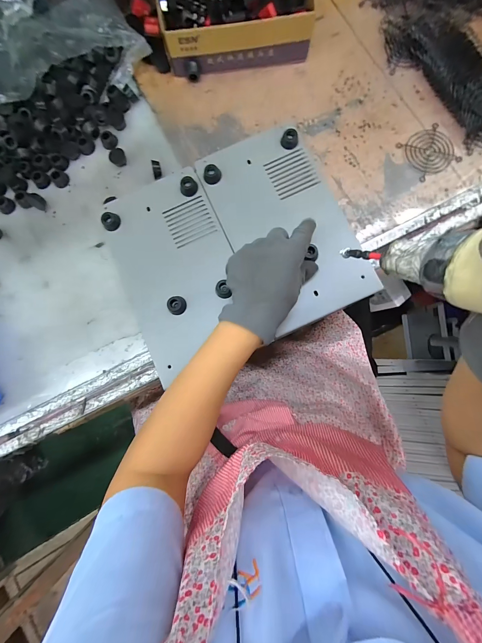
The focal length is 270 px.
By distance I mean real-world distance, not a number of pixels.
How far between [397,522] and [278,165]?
405 mm

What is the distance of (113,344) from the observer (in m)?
0.373

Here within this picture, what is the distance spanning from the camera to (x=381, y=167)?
380 mm

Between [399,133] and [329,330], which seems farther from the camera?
[329,330]

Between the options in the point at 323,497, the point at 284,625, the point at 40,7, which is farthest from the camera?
the point at 40,7

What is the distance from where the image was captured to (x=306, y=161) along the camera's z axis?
0.368m

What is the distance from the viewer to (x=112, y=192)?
1.295ft

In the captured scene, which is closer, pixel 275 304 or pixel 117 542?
pixel 117 542

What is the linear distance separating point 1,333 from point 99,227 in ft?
0.684

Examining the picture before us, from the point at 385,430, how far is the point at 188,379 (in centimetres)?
32.3

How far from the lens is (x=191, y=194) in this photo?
37.4 cm

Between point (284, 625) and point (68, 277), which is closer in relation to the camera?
point (284, 625)

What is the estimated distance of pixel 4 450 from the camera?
1.185 ft

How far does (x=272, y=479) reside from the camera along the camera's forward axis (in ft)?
0.842

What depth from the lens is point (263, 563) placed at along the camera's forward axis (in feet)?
0.559

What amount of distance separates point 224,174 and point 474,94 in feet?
1.174

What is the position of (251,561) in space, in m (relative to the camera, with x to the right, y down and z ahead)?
(0.007, 0.159, 0.176)

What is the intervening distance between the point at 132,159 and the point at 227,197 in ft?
0.546

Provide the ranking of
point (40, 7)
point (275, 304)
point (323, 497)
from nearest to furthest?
point (323, 497), point (275, 304), point (40, 7)

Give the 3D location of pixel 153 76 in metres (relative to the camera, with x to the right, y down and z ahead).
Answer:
(-0.135, -0.377, 0.410)

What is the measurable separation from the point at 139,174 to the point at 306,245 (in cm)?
28.3

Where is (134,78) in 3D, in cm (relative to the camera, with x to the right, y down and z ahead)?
(-16.3, -37.1, 40.6)

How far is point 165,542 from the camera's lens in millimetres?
206
